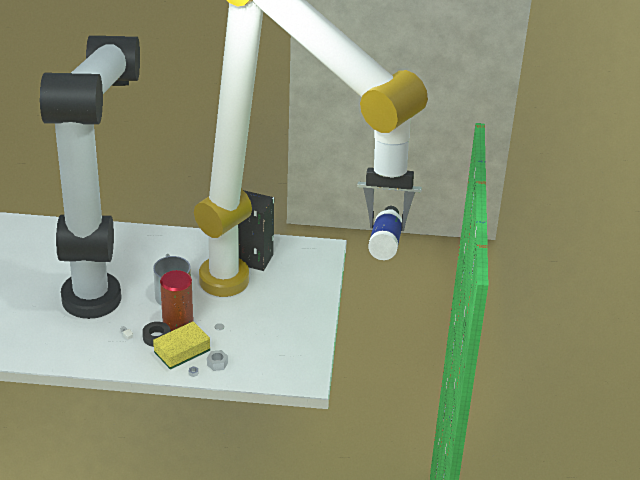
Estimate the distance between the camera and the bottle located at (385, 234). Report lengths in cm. The camera sees the bottle located at (385, 234) at a depth of 238 cm.
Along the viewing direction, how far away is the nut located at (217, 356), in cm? The z-distance from the camera to the nut located at (217, 356) is 270 cm.
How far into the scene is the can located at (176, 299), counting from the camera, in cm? The camera sees the can located at (176, 299) at a depth of 271 cm.
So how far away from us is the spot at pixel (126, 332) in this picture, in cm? The depth of the spot at pixel (126, 332) is 274 cm.
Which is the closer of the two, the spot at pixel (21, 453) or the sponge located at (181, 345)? In this photo, of the spot at pixel (21, 453) and the sponge located at (181, 345), the one closer to the camera is the sponge located at (181, 345).
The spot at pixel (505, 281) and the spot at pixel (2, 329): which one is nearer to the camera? Checking the spot at pixel (505, 281) against the spot at pixel (2, 329), the one with less depth is the spot at pixel (2, 329).
